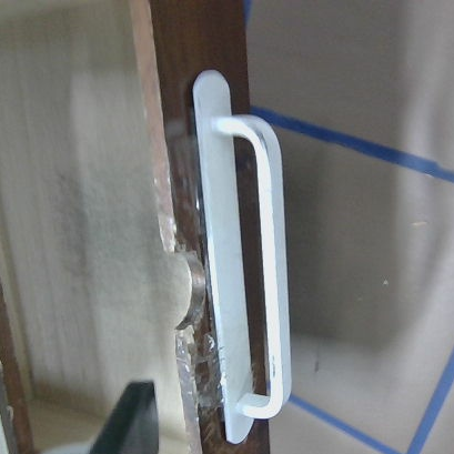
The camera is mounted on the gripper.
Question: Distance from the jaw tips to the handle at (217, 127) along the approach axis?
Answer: It's 4.0 in.

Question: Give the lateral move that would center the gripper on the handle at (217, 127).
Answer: Looks like 1.6 in left.

